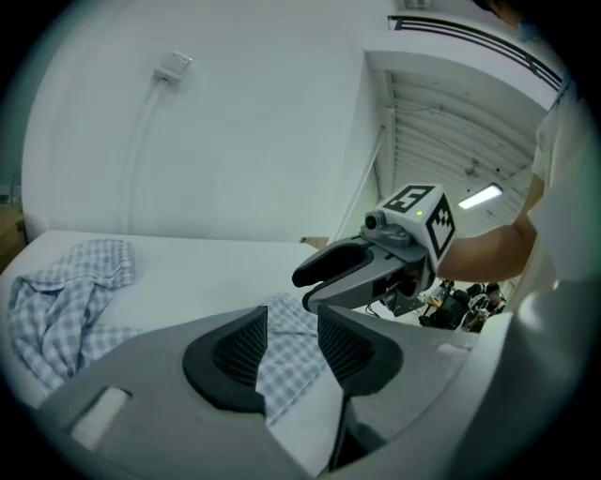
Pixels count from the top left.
Query: Could you check if the point at (x=233, y=337) is closer to the camera than 0.12m? (Y/N)
Result: Y.
Query: Find the depth of the point at (x=207, y=121).
Result: 0.330m.
Query: I'd like to know which is nearer the camera: the point at (x=385, y=187) or the point at (x=298, y=344).
Result: The point at (x=298, y=344).
